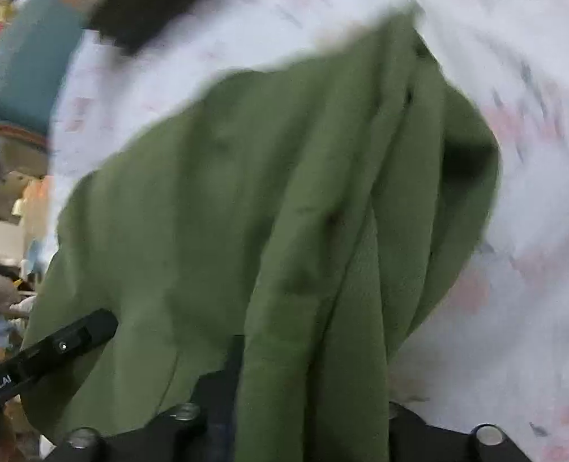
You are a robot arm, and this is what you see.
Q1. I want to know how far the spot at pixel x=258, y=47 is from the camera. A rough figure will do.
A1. 0.25 m, roughly.

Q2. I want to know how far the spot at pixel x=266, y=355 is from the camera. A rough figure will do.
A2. 0.08 m, roughly.

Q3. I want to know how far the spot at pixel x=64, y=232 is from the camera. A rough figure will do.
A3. 0.19 m, roughly.

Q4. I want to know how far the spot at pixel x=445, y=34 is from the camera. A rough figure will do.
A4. 0.16 m, roughly.

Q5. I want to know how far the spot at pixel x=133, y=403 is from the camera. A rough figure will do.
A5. 0.14 m, roughly.

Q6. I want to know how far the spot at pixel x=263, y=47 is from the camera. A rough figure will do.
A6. 0.25 m, roughly.

